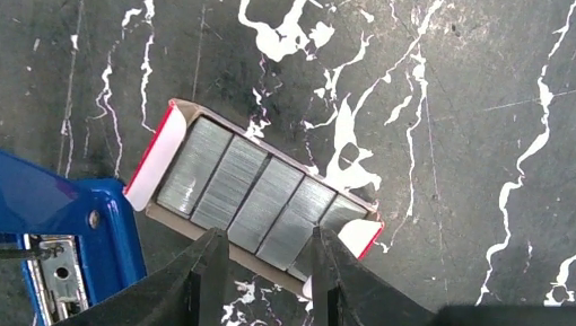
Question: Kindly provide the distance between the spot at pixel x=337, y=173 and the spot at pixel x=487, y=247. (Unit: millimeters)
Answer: 63 millimeters.

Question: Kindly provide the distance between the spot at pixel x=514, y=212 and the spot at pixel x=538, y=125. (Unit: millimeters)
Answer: 32 millimeters.

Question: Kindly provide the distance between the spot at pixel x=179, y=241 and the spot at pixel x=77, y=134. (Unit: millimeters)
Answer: 51 millimeters.

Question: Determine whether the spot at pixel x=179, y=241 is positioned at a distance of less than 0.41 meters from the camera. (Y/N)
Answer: Y.

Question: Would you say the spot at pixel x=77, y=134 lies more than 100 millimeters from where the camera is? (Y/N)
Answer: Y.

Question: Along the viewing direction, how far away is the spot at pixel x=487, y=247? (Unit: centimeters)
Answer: 17.8 centimeters.

